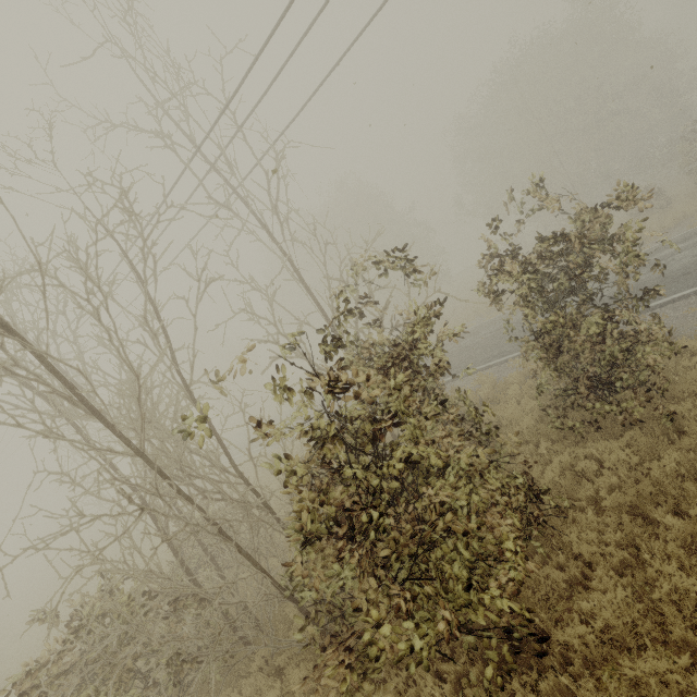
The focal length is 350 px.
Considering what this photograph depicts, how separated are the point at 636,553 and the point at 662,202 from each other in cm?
2691

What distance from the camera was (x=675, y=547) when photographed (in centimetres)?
452

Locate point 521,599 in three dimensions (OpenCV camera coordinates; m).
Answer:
(2.72, 3.95, 5.49)

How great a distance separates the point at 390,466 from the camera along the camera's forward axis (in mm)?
3658

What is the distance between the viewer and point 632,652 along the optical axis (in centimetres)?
441

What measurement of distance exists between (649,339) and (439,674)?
683 cm

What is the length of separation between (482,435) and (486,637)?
2.76 meters

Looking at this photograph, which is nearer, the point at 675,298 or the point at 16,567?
the point at 675,298

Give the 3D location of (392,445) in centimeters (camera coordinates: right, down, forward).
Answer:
(51, 114, 407)

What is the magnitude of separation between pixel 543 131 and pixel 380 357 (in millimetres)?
26059

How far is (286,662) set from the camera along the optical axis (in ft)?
23.9

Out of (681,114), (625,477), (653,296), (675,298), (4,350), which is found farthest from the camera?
(681,114)

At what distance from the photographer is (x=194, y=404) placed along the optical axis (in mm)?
6578

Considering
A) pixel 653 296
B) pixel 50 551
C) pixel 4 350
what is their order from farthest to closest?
pixel 50 551
pixel 653 296
pixel 4 350

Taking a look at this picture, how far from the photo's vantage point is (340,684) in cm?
408

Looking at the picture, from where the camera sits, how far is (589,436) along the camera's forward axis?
7.82m

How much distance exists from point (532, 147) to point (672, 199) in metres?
9.27

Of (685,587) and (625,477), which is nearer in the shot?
(685,587)

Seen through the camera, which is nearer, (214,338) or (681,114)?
(681,114)

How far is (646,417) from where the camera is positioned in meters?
7.23
